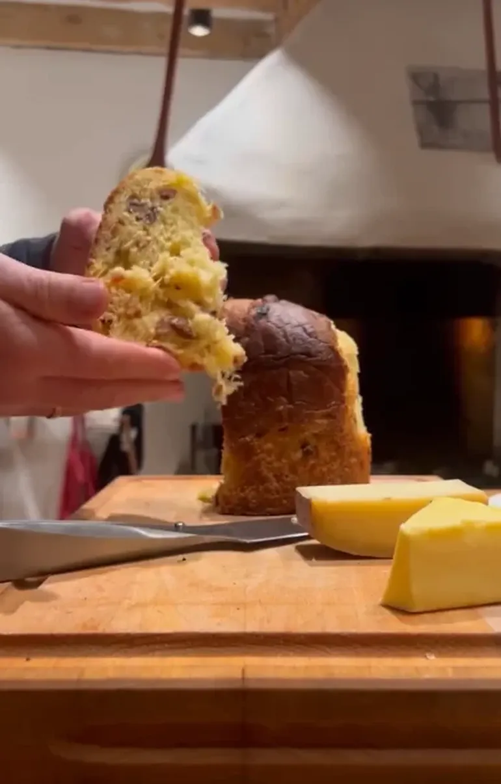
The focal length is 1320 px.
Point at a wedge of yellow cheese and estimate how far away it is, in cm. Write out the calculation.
Position in the image: (371, 512)
Opposite edges: (300, 523), (484, 493)
Span in pixels = √((484 - 300)² + (523 - 493)²) = 186 px
Physical span ≈ 10.5 cm
Depth = focal length × physical span / span in pixels = 1320 × 10.5 / 186 = 74.5 cm
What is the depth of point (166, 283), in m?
0.81
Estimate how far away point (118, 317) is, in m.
0.82
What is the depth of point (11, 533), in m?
0.70
